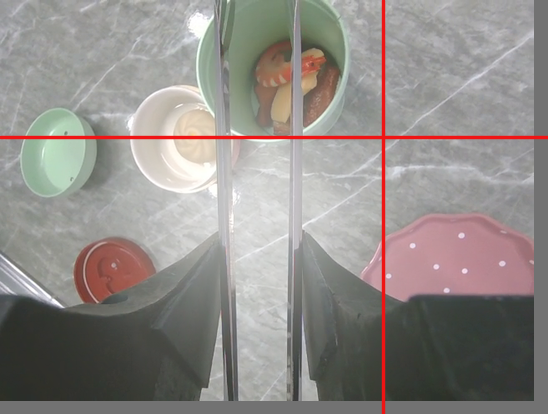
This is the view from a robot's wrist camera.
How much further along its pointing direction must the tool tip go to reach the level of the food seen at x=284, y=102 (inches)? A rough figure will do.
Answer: 7 inches.
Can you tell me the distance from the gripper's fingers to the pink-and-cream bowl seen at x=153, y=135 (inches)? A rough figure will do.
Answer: 11 inches.
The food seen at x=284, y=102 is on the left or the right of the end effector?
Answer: Right.
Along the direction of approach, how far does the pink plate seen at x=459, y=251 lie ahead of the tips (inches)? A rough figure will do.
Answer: 4 inches.
